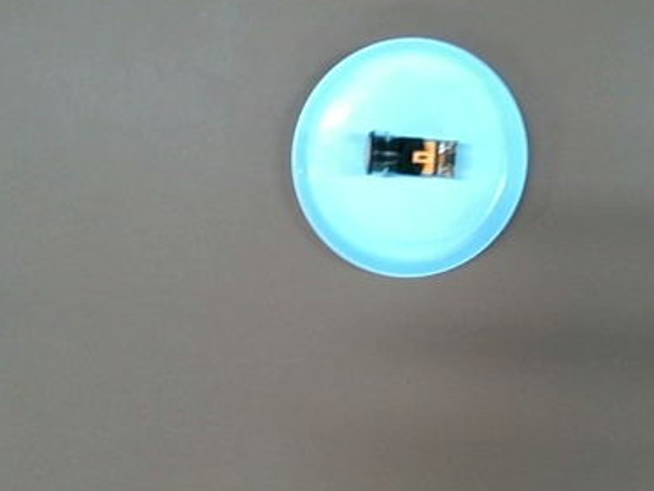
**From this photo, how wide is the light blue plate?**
Looks like 18.5 cm.

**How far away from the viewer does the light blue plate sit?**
Depth: 56.4 cm.

